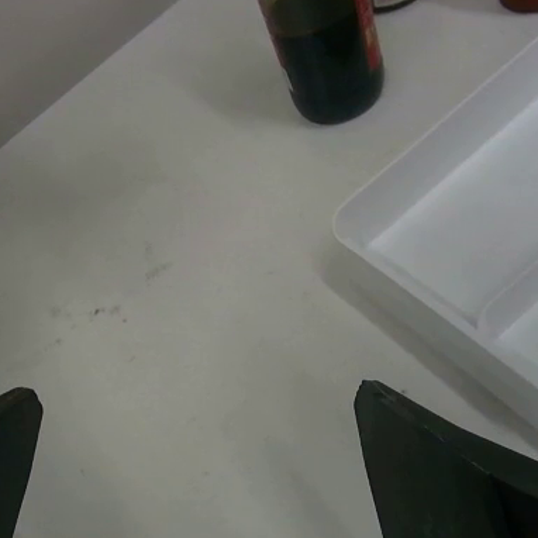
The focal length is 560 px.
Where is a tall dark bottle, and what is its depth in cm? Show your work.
Location: (320, 23)
Endpoints: (278, 55), (377, 38)
Apparent span = √((377 - 278)² + (55 - 38)²) = 100 px
True span ≈ 6.2 cm
Distance from the camera = focal length × true span / apparent span = 560 × 6.2 / 100 = 34.7 cm
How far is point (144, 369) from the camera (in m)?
0.338
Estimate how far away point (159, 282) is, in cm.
36.9
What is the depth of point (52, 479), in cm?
32.5
